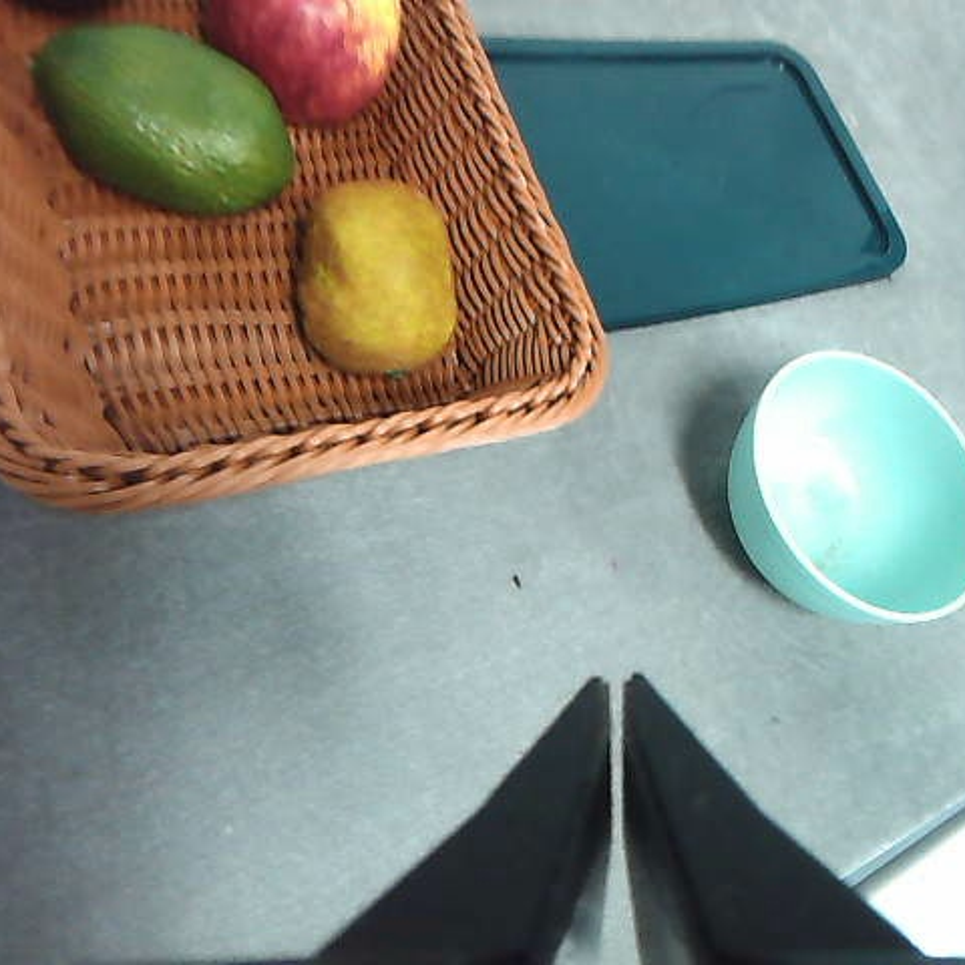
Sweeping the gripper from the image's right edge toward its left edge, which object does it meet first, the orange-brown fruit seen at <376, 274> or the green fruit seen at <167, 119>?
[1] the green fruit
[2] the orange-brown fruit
[2]
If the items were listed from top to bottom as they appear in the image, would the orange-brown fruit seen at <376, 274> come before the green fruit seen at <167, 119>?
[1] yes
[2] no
[2]
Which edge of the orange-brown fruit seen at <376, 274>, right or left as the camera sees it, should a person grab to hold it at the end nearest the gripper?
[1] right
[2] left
[1]
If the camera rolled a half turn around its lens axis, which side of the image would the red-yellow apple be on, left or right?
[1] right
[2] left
[1]
